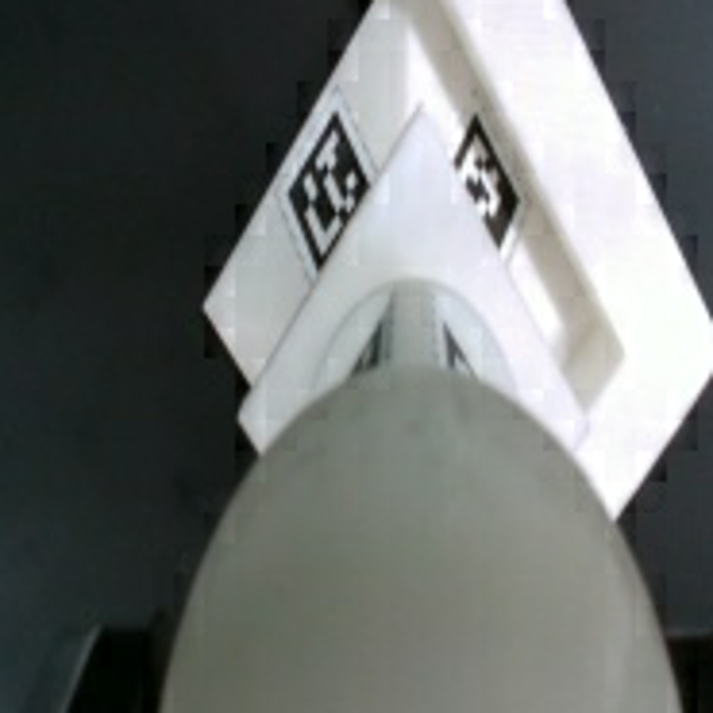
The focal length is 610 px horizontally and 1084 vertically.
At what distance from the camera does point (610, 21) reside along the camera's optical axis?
180 millimetres

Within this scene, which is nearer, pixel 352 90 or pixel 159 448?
pixel 352 90

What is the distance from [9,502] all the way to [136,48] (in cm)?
9.8

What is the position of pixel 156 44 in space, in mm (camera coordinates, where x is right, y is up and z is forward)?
(-60, 53, 183)

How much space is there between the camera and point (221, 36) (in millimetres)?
183

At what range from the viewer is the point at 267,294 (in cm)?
18.1

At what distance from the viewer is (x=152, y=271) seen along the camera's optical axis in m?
0.195

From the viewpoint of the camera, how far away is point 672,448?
0.202 meters

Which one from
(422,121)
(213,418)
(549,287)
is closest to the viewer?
(422,121)

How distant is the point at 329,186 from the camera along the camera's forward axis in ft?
0.566

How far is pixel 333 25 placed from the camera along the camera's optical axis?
0.182m

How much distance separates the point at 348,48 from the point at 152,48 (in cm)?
6.0

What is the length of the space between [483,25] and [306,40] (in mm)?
56

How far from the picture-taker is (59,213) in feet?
0.631

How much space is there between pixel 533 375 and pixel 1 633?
19.1 centimetres

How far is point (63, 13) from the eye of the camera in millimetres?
182

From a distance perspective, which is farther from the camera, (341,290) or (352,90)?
(352,90)

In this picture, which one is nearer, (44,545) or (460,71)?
(460,71)

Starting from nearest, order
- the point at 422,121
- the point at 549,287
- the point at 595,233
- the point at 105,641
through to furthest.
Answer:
the point at 105,641 < the point at 422,121 < the point at 595,233 < the point at 549,287

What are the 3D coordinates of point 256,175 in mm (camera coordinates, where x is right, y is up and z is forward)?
(-31, 32, 189)

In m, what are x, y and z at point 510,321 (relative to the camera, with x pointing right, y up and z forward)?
(0.033, 0.004, 0.130)

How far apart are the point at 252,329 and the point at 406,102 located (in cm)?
6.0

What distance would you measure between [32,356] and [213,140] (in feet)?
0.238
